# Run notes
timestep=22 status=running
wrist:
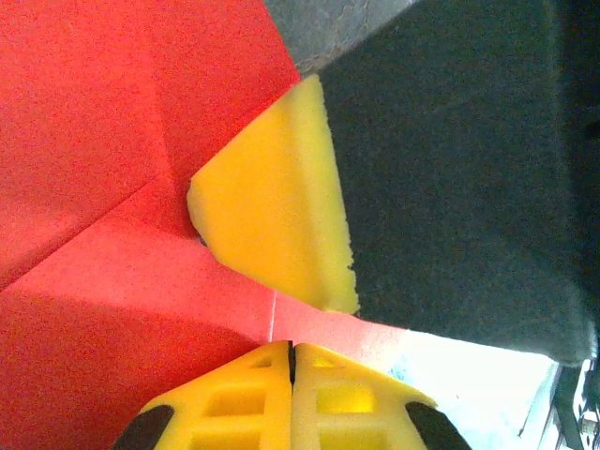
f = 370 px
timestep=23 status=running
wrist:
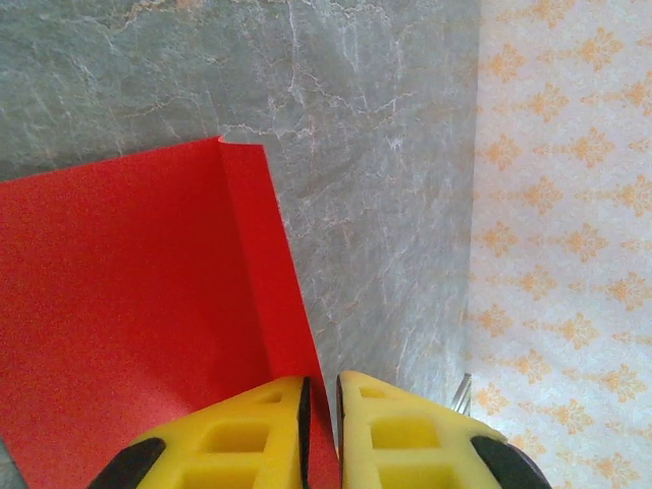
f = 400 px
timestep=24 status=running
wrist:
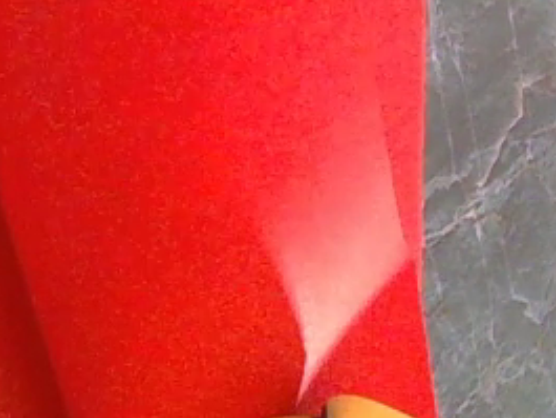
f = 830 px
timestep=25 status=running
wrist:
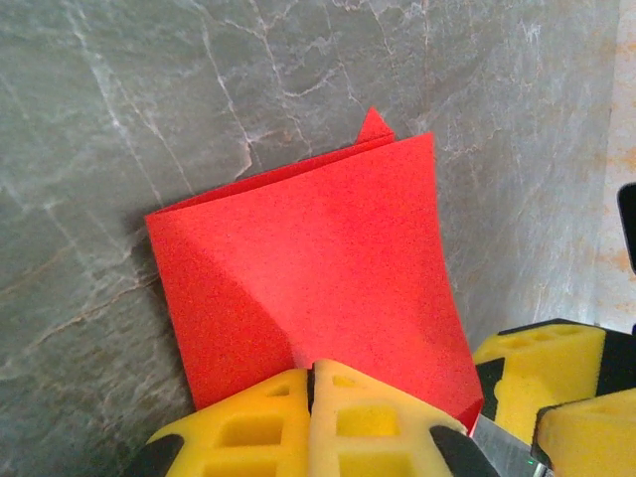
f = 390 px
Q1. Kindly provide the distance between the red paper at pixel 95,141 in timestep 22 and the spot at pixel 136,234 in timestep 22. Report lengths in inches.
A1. Roughly 0.7 inches in a straight line.

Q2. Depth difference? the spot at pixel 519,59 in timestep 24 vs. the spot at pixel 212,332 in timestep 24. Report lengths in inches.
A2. That's about 1.9 inches.

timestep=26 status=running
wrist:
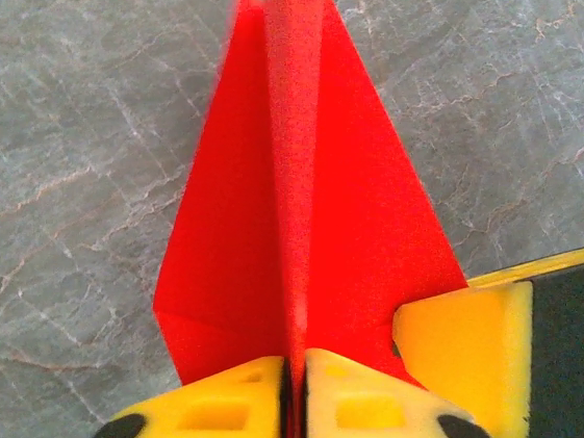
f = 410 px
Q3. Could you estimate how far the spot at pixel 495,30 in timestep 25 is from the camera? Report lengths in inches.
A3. Roughly 6.8 inches.

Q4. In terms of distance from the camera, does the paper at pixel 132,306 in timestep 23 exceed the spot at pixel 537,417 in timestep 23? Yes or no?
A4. no

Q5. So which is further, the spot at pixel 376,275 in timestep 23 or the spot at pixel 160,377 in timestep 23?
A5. My answer is the spot at pixel 376,275 in timestep 23.

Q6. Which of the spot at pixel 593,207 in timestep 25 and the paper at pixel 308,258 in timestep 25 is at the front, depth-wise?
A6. The paper at pixel 308,258 in timestep 25.

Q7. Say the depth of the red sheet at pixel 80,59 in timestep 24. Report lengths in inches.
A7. That's 2.7 inches.

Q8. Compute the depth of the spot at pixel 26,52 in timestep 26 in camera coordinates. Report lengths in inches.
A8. 4.9 inches from the camera.

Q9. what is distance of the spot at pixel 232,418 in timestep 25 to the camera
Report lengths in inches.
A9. Looks like 2.7 inches.

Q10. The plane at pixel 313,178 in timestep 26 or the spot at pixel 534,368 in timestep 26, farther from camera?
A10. The plane at pixel 313,178 in timestep 26 is the more distant one.

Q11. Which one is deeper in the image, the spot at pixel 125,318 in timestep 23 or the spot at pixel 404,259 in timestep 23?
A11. It's the spot at pixel 404,259 in timestep 23.

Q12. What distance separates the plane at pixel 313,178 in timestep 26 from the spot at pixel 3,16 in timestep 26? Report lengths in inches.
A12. Estimated: 4.2 inches.

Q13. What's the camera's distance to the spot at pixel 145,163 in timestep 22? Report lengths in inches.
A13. About 2.9 inches from the camera.

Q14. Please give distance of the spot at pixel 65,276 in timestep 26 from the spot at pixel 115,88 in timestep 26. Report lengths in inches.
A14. Looks like 2.4 inches.

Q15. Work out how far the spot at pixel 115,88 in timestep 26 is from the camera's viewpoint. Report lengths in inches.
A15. Roughly 5.2 inches from the viewpoint.

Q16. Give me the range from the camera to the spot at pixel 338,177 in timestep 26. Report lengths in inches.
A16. Close to 4.5 inches.

